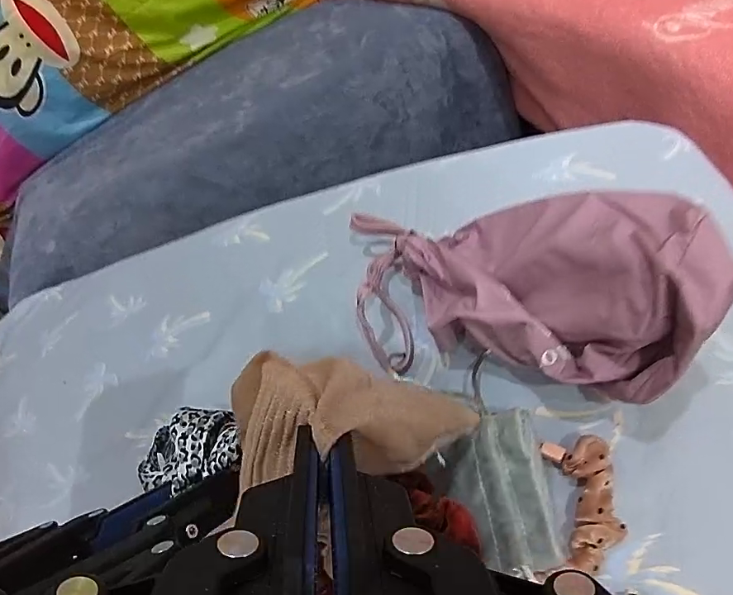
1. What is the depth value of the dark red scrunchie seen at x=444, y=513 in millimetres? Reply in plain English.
Seen from the camera, the dark red scrunchie seen at x=444, y=513 lies at a depth of 179 mm.
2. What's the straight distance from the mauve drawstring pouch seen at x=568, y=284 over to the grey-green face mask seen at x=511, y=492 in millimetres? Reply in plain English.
The mauve drawstring pouch seen at x=568, y=284 and the grey-green face mask seen at x=511, y=492 are 86 mm apart.
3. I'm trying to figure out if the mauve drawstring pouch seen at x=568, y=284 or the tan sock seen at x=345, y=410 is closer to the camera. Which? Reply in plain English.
Of the tan sock seen at x=345, y=410 and the mauve drawstring pouch seen at x=568, y=284, the one nearer the lens is the tan sock.
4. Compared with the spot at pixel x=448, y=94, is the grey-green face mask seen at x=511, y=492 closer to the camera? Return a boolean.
True
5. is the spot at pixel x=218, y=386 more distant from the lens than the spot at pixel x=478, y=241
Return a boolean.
True
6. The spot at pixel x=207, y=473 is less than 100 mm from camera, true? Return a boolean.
False
